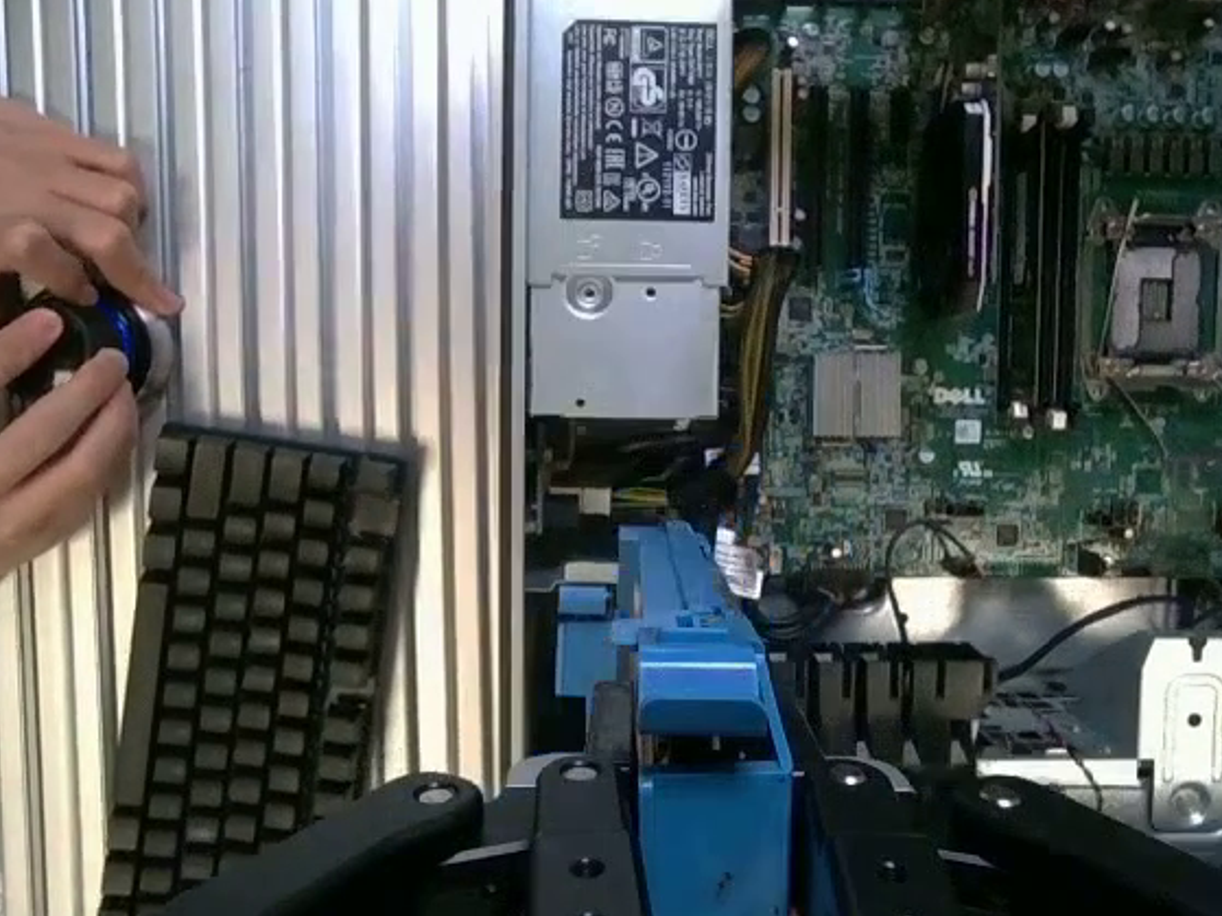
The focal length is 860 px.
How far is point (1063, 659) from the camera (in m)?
0.460
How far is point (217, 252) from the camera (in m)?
0.448
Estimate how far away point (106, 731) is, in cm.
46.2
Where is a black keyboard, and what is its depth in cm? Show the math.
Pixel: (256, 654)
Opposite edges: (130, 677), (373, 709)
Size in the image = sqrt((373 - 130)**2 + (709 - 677)**2) = 245 px
Physical size ~ 12.0 cm
Depth = focal length * physical size / size in the image = 860 * 12.0 / 245 = 42.1 cm
